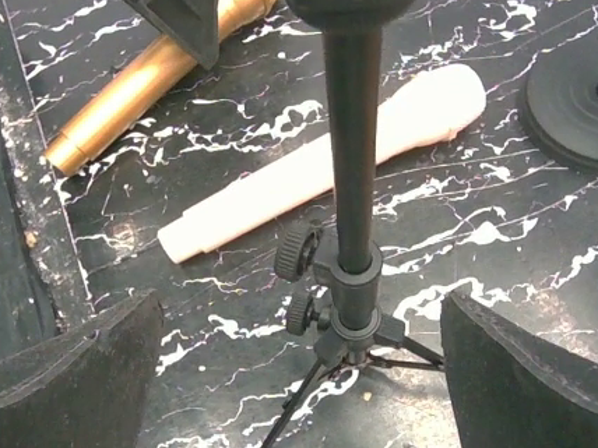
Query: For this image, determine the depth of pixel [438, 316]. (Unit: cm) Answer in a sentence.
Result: Pixel [438, 316] is at a depth of 33.7 centimetres.
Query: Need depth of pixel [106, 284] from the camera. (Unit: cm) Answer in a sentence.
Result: The range from the camera to pixel [106, 284] is 36.7 centimetres.
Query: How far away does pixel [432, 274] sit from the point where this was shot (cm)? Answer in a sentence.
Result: Measured from the camera, pixel [432, 274] is 34.8 centimetres away.
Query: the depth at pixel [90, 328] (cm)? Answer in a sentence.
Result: The depth of pixel [90, 328] is 11.2 centimetres.
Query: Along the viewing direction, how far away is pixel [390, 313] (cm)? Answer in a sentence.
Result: The picture puts pixel [390, 313] at a depth of 34.0 centimetres.
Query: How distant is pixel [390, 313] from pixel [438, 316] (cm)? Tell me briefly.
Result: Straight-line distance, pixel [438, 316] to pixel [390, 313]: 2.9 centimetres.
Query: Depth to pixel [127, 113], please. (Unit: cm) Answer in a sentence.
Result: Measured from the camera, pixel [127, 113] is 40.0 centimetres away.
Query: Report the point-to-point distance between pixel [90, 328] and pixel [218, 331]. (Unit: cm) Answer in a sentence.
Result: Pixel [90, 328] and pixel [218, 331] sit about 23.9 centimetres from each other.
